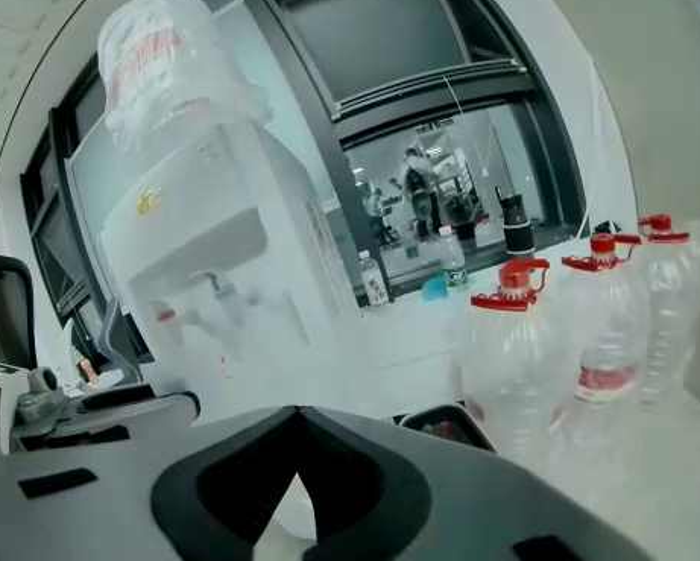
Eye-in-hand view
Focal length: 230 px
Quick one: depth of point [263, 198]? 209 millimeters
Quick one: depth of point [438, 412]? 553 millimeters
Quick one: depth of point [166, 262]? 227 millimeters
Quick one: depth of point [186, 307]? 261 millimeters
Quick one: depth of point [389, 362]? 656 millimeters
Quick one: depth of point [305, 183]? 370 millimeters
